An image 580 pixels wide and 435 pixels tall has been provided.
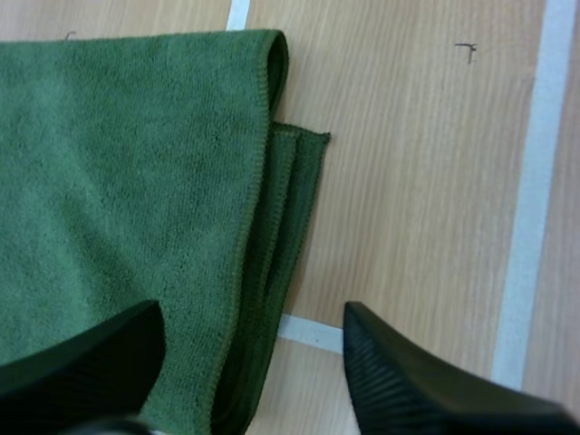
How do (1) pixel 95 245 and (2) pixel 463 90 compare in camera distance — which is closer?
(2) pixel 463 90

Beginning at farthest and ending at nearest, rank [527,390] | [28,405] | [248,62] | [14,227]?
[14,227] → [248,62] → [527,390] → [28,405]

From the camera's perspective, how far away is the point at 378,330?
9.2cm

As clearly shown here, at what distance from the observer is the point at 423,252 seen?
0.164 m

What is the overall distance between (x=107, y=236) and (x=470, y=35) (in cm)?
21.7

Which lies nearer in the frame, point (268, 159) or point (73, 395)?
point (73, 395)

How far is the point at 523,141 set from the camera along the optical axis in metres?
0.157

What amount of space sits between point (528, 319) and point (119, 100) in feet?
0.794

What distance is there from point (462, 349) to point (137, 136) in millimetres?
201

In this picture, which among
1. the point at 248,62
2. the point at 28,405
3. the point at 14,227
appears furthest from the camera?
the point at 14,227

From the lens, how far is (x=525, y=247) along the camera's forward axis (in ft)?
0.502

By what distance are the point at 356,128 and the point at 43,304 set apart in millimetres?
206

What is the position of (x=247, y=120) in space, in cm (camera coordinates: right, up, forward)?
(-2.3, 5.1, 17.9)

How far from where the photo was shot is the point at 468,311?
0.157 metres

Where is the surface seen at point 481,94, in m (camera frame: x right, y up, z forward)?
(0.088, 0.059, 0.164)

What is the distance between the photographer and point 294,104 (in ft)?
0.625

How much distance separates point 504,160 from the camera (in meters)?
0.158

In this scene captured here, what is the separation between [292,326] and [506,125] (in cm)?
14.0

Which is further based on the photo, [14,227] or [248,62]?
[14,227]

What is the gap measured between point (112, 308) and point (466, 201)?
0.186 metres

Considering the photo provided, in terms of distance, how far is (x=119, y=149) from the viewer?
0.665ft

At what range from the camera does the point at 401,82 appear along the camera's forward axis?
0.175 meters

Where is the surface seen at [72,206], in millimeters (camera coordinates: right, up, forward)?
(-132, 9, 208)
